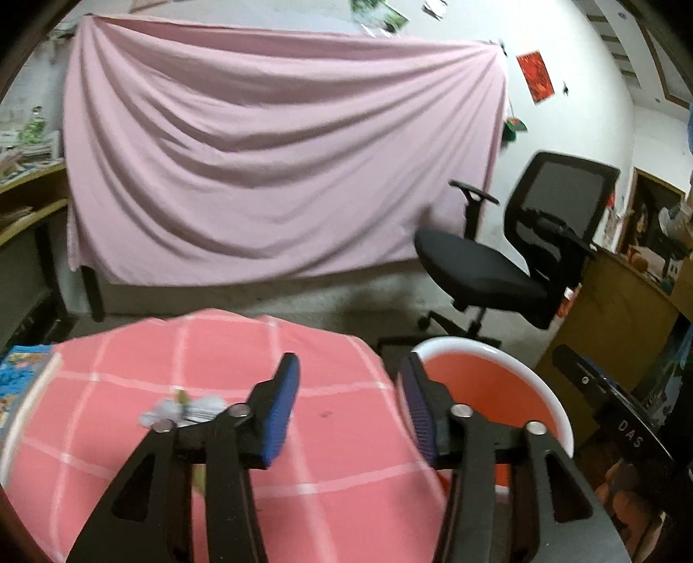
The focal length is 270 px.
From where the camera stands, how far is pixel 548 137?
3.577 feet

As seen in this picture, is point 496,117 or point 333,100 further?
point 496,117

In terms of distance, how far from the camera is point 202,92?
585 millimetres

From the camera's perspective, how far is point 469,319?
1.39 meters

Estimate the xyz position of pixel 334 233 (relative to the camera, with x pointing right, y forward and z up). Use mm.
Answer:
(-49, 972, 220)

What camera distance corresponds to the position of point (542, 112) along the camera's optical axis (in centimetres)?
99.7

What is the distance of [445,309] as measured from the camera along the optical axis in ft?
4.70

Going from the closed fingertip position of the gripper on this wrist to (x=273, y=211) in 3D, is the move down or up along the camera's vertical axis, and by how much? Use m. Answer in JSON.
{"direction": "up", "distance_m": 0.318}

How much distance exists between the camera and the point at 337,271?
1058 millimetres

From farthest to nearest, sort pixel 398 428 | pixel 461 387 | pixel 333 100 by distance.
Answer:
1. pixel 333 100
2. pixel 461 387
3. pixel 398 428

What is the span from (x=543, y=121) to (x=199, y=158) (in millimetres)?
1807

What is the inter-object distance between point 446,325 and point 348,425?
0.95 metres

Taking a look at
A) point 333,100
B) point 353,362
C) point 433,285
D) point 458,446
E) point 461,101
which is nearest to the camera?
point 458,446

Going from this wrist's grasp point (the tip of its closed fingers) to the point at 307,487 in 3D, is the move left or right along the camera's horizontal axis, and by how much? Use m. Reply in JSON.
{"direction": "left", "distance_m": 0.029}

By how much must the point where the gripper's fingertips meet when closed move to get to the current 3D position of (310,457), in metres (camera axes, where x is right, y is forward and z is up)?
(-0.029, 0.052, -0.097)

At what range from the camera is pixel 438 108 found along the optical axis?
0.85m

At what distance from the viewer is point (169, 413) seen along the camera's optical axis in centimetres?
16.3

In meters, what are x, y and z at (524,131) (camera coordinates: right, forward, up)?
(0.890, 0.934, 0.810)

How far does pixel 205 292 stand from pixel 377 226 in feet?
2.44

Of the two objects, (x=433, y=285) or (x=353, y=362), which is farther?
(x=433, y=285)

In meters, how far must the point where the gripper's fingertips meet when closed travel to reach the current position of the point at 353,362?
0.17

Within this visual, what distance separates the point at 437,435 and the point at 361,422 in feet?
0.58

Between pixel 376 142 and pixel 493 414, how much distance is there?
933 millimetres

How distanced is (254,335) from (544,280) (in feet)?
3.16

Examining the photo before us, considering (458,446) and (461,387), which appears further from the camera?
(461,387)

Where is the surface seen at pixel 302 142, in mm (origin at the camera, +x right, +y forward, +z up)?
(-157, 799, 516)

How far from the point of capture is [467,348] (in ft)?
1.29
